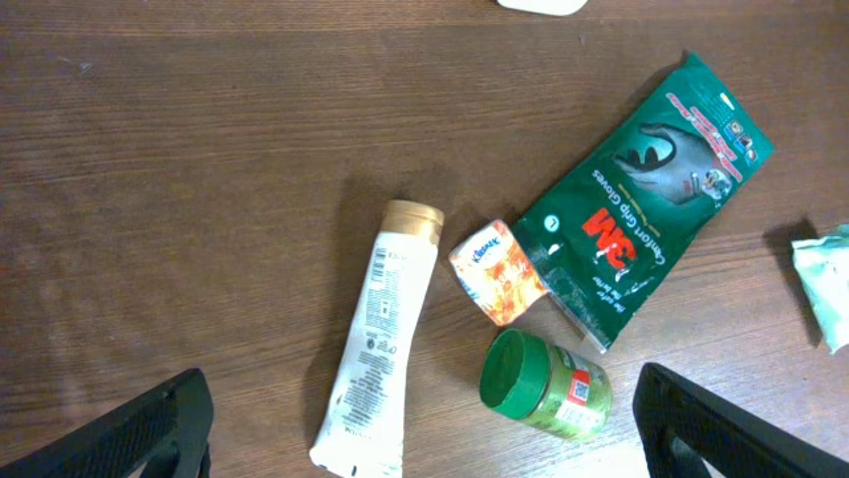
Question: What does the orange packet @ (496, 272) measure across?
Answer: Probably around 2.2 inches.

